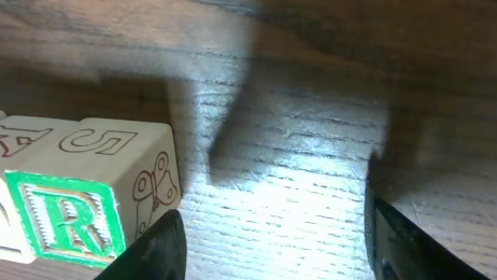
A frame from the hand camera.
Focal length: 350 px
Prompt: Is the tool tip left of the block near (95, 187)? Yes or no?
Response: No

